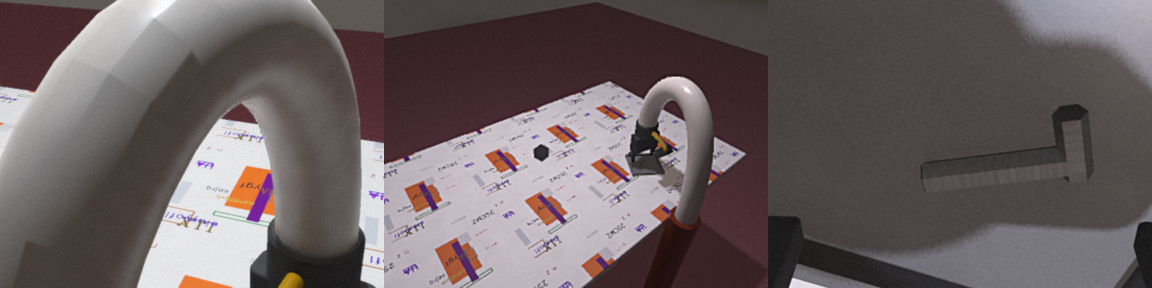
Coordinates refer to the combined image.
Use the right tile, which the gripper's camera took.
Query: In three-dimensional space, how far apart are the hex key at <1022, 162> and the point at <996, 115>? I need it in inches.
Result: 0.5 in.
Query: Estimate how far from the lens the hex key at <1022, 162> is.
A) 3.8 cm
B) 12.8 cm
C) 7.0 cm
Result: B
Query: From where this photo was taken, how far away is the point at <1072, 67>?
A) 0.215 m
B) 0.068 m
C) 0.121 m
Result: C
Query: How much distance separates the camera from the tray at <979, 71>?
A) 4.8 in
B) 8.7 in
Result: A
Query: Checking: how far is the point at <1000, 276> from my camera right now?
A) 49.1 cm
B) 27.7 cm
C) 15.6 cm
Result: C
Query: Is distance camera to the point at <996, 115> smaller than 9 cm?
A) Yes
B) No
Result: B
